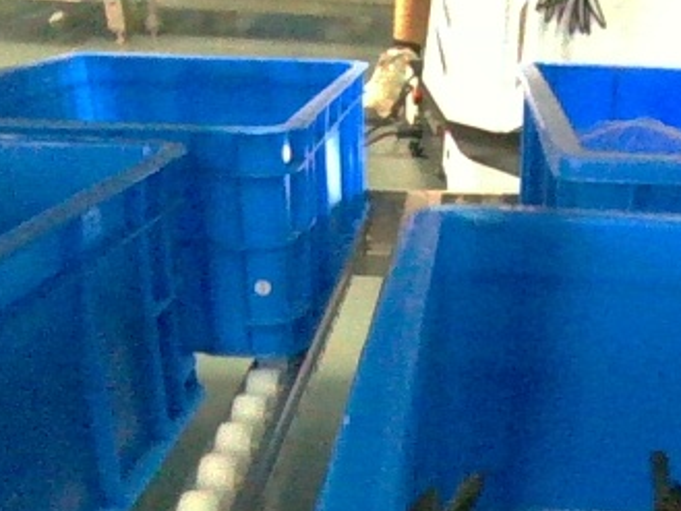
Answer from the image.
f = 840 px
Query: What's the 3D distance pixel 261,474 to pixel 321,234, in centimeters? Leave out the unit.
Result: 24.6
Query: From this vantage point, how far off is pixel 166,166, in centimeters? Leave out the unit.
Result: 48.4
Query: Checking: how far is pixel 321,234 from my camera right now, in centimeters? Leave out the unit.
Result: 67.5
